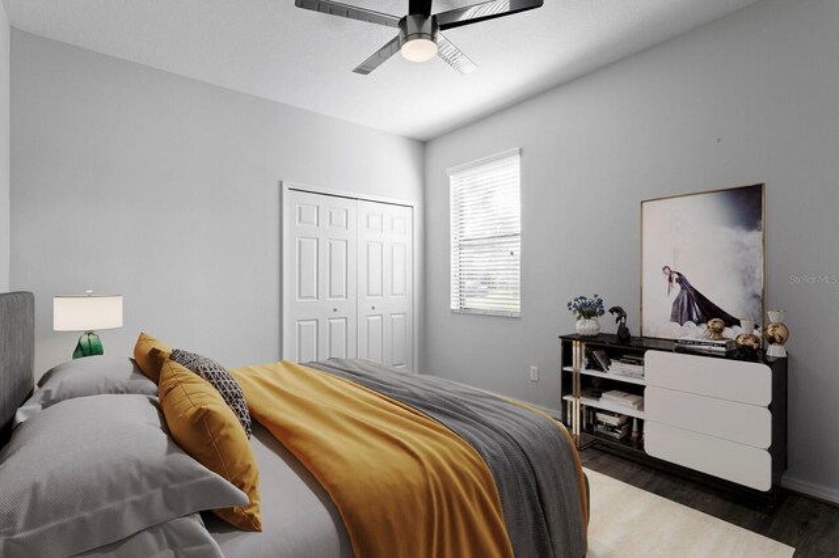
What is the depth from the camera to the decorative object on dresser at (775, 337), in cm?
230.3
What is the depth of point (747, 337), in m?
2.352
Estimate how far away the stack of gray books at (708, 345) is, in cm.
245.9
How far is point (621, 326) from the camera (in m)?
2.930
